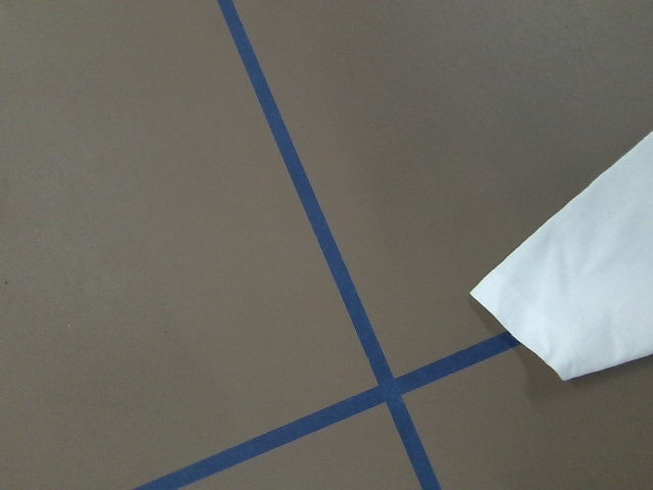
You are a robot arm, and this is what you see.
What is the true 3D distance from the spot at (502, 456) to the cuff located at (576, 296)? Use m.
=> approximately 0.100 metres
How far is the spot at (337, 244) from where the picture was taken? Use m.
=> approximately 0.296 metres
Give the depth of the cuff located at (576, 296) relative to the camera. Use m.
=> approximately 0.272 metres
Give the depth of the spot at (298, 474) relative to the camera. Use m.
=> approximately 0.274 metres
